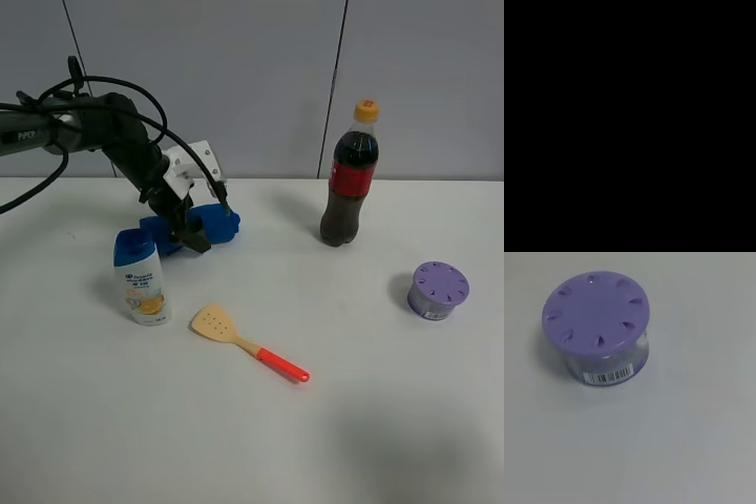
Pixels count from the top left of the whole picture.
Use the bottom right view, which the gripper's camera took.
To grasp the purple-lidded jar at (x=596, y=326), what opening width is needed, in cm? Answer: 8.2 cm
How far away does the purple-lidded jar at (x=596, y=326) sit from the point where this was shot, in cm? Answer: 38.8 cm
